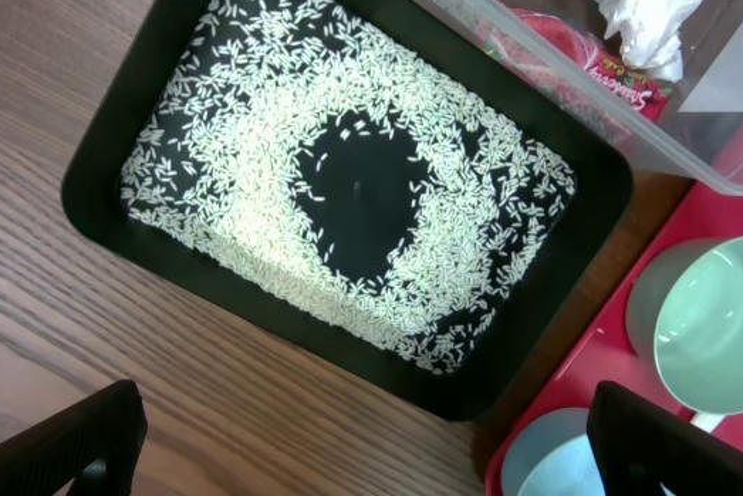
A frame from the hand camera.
Distance from the claw tips to the white tissue is estimated at 0.27 meters.
